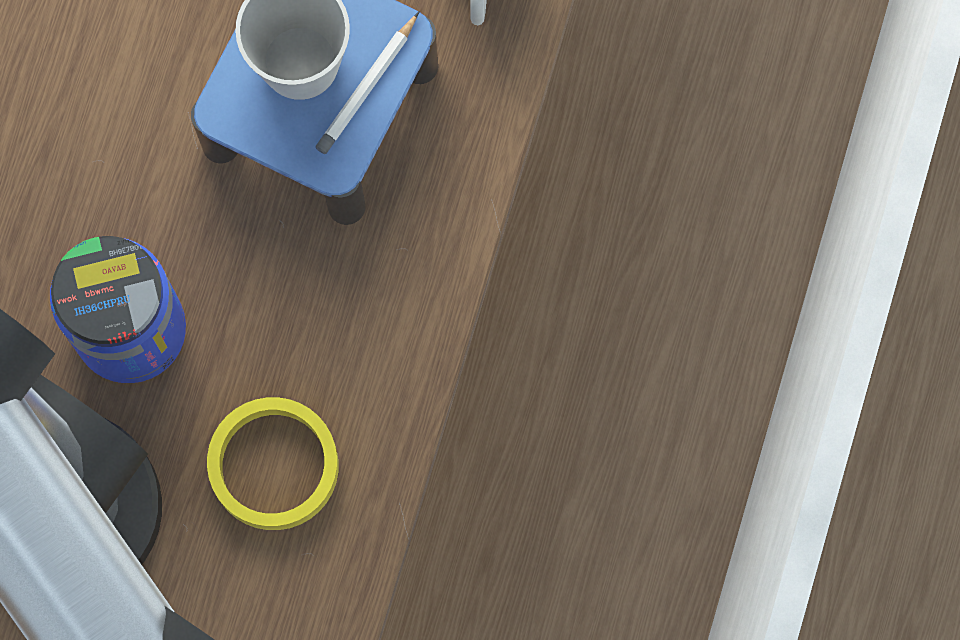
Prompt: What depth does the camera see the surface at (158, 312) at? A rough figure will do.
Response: About 2.2 m.

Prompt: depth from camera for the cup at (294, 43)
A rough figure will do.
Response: Somewhere near 2.3 m.

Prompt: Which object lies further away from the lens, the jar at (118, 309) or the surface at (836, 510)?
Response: That would be the surface at (836, 510).

